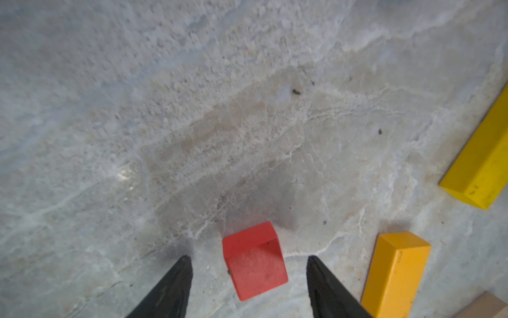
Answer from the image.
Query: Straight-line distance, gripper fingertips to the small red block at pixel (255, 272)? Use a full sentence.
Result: The distance separating the small red block at pixel (255, 272) from the fingertips is 0.5 centimeters.
